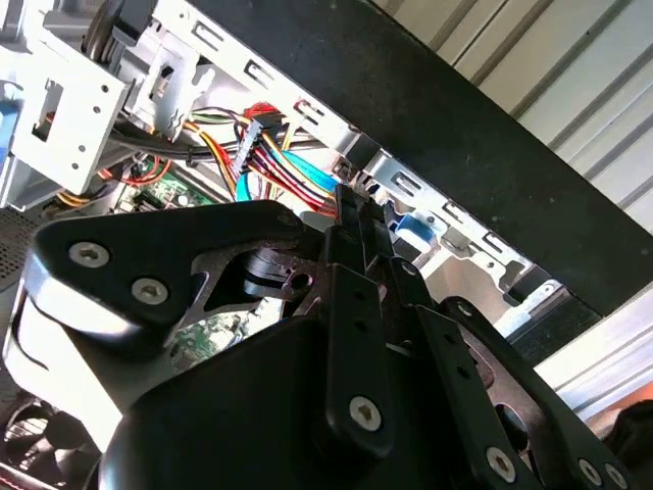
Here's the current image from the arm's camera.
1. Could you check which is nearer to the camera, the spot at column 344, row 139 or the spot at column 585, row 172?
the spot at column 344, row 139
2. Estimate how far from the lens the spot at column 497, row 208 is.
around 6.1 inches
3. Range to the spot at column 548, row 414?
around 3.6 inches
